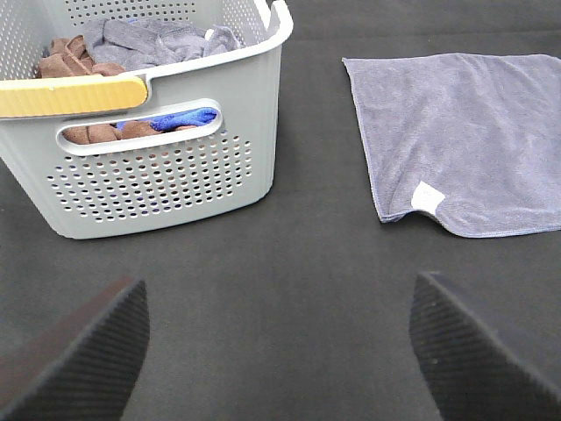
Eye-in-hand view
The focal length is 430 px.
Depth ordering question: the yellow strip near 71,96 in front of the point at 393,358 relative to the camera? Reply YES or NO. YES
